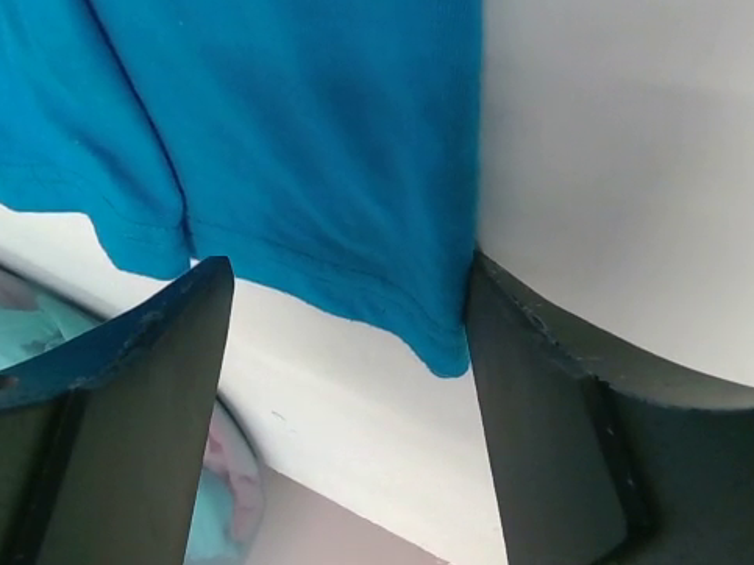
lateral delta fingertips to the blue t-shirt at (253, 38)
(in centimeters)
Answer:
1.9 centimeters left
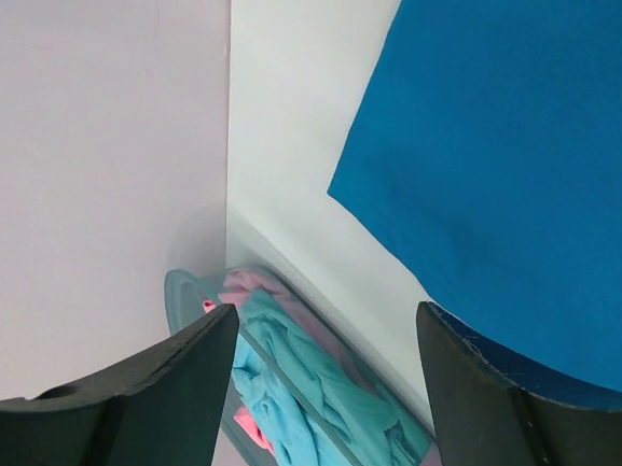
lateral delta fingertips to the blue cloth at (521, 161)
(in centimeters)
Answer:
8.3 centimeters right
